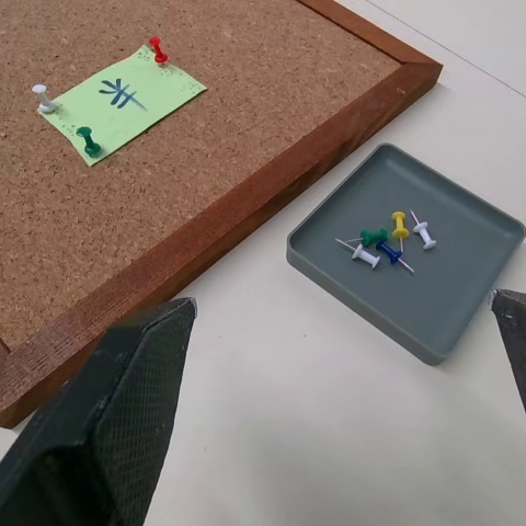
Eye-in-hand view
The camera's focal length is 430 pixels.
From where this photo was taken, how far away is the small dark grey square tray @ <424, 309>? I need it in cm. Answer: 19.9cm, roughly.
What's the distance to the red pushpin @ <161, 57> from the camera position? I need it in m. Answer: Somewhere near 0.248m.
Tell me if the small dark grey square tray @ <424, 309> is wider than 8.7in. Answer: nope
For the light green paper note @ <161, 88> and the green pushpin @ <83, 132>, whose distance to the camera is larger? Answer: Looks like the light green paper note.
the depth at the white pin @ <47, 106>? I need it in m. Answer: 0.223m, roughly.
